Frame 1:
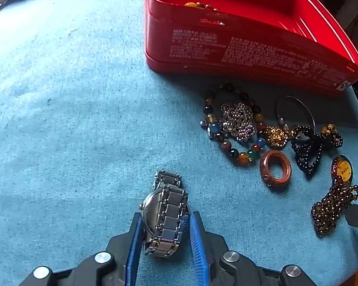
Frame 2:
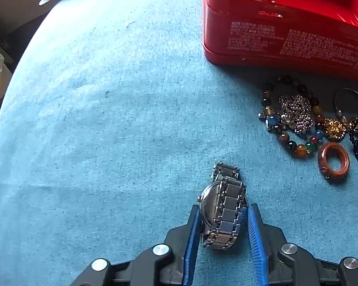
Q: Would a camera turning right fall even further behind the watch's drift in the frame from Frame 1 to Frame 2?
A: No.
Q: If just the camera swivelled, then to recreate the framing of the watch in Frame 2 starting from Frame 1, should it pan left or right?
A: Left.
